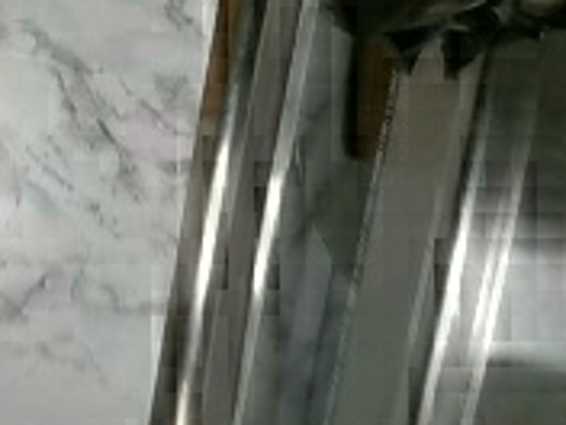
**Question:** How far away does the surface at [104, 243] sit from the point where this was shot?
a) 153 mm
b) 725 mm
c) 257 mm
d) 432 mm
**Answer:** d)

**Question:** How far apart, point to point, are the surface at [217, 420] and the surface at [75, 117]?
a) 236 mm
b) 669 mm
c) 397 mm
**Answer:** a)

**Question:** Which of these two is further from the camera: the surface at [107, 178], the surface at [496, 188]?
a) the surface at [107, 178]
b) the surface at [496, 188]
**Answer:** a)

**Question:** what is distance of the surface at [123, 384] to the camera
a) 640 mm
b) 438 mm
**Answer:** b)

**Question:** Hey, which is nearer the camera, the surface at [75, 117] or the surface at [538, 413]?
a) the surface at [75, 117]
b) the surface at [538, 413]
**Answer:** b)

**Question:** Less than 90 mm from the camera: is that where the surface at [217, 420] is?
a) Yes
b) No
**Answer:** b)

